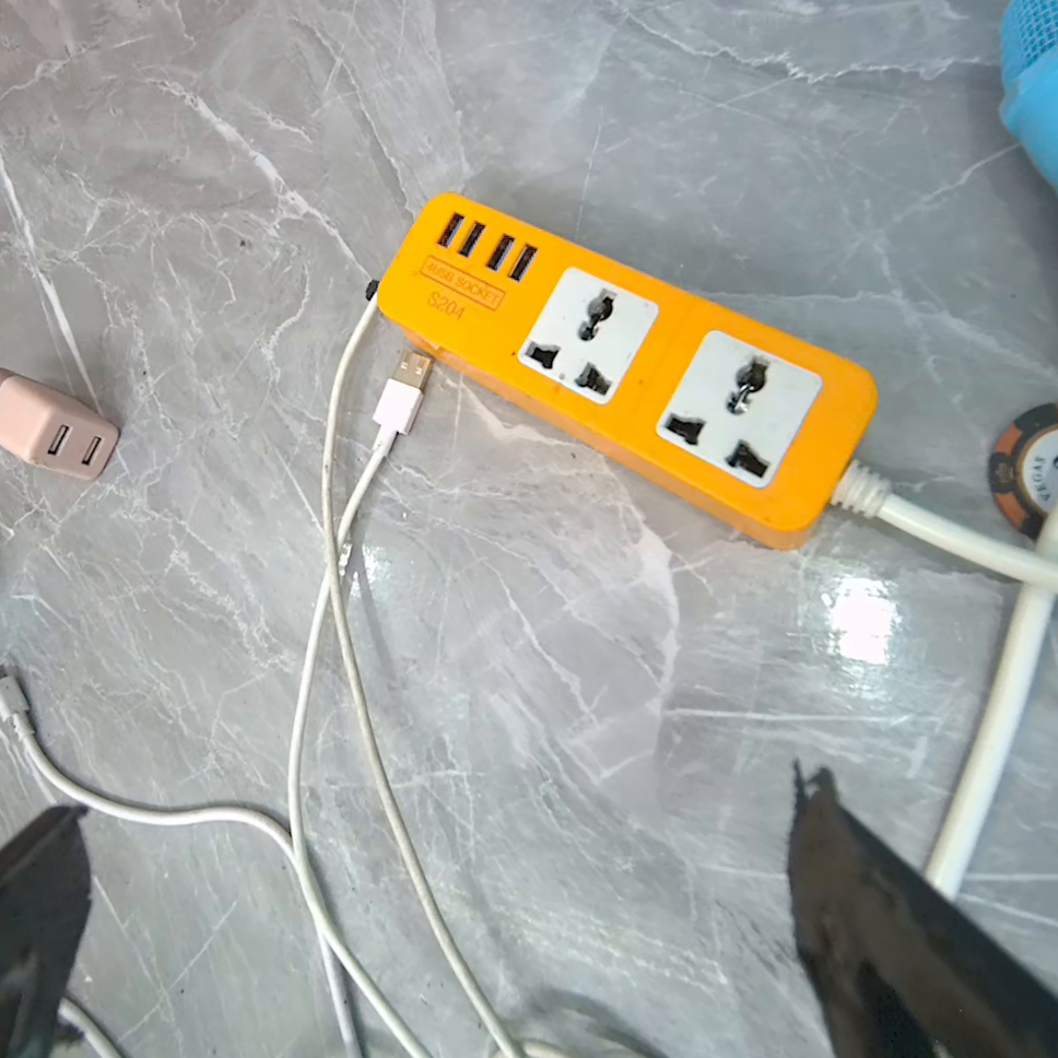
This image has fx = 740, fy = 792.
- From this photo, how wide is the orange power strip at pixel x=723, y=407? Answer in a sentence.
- The real width of the orange power strip at pixel x=723, y=407 is roughly 5.2cm.
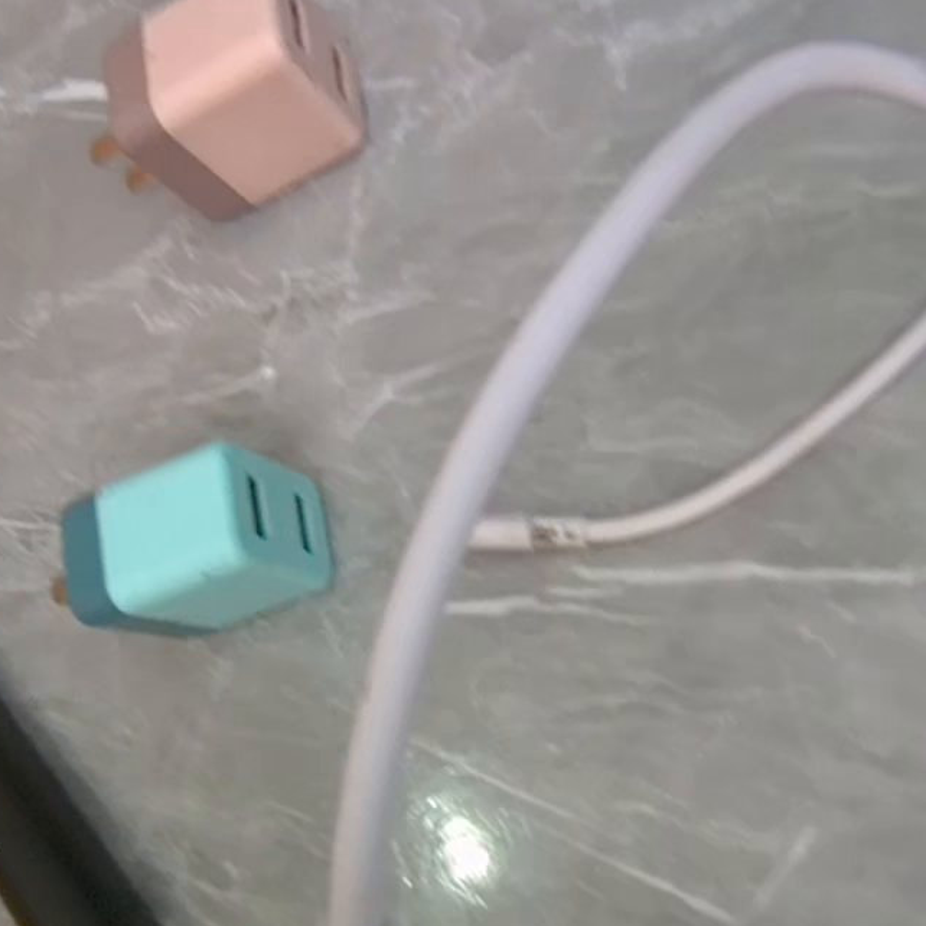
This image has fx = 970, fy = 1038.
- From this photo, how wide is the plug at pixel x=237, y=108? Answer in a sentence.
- The real width of the plug at pixel x=237, y=108 is roughly 5.4cm.
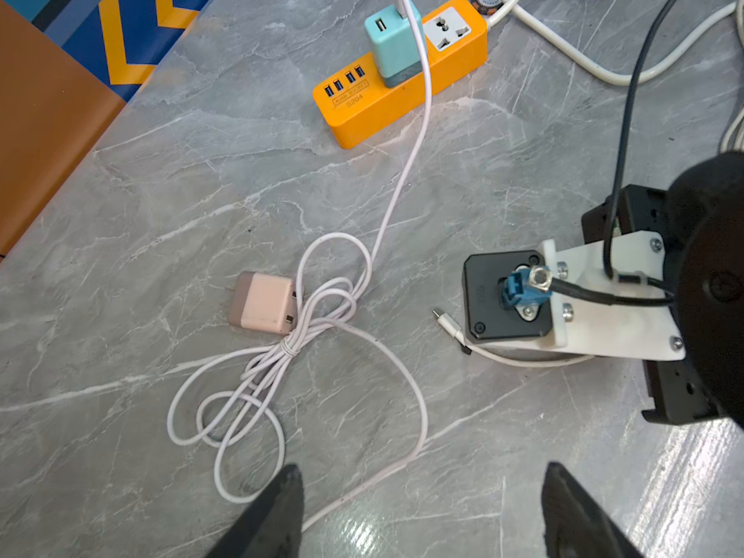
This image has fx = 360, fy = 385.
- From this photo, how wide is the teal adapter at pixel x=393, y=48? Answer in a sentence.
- The real width of the teal adapter at pixel x=393, y=48 is roughly 3.3cm.
